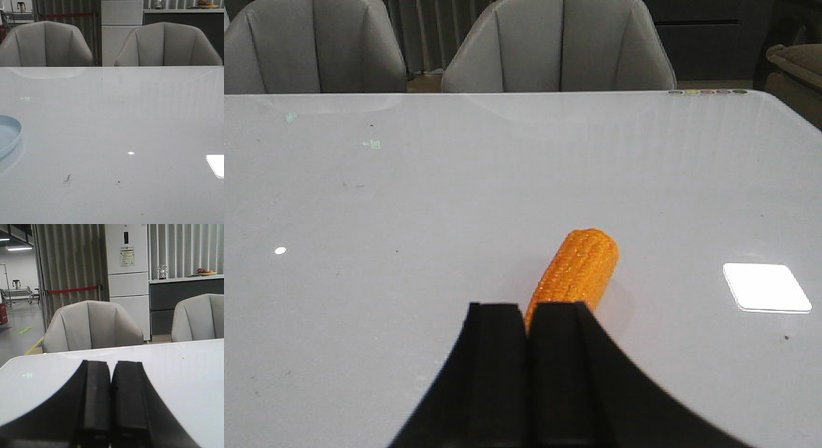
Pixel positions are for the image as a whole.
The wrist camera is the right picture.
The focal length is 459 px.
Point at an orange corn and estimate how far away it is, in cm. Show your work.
Position in the image: (579, 267)
Edge pixels: (545, 271), (601, 299)
Size in pixels = sqrt((601 - 545)^2 + (299 - 271)^2) = 63 px
Physical size ≈ 4.6 cm
Distance from the camera = focal length * physical size / size in pixels = 459 * 4.6 / 63 = 33.5 cm
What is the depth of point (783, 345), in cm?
32.3
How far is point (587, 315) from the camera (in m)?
0.109
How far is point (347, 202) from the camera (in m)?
0.521
